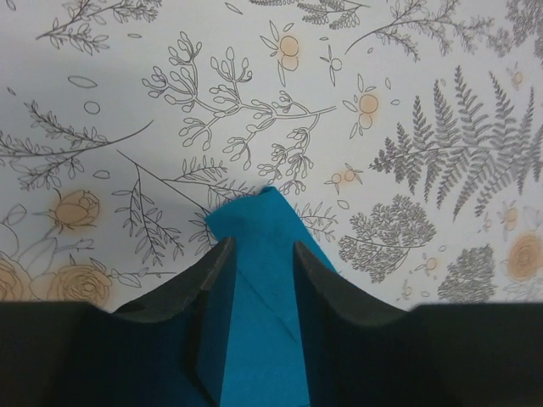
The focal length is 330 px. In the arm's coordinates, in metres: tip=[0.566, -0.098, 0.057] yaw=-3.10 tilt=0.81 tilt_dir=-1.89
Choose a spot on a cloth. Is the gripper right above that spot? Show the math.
Cloth: at (265, 375)
Where the gripper would land: (240, 232)
Offset right in the picture: about 0.015 m
Offset up in the picture: about -0.090 m
Picture right, in the arm's axes = (cos(yaw), sin(yaw)) = (cos(-3.10), sin(-3.10)) = (-0.999, -0.042)
Picture up, in the arm's axes = (-sin(yaw), cos(yaw)) = (0.042, -0.999)
Move = offset right * picture right + offset up * picture up = 0.015 * (-0.999, -0.042) + (-0.090) * (0.042, -0.999) = (-0.019, 0.089) m
Goal = tip + move = (0.566, -0.098) + (-0.019, 0.089) = (0.547, -0.009) m
Distance to move = sqrt((-0.019)^2 + 0.089^2) = 0.091 m
Lined up (within 0.02 m)? 0.091 >= 0.02, so no
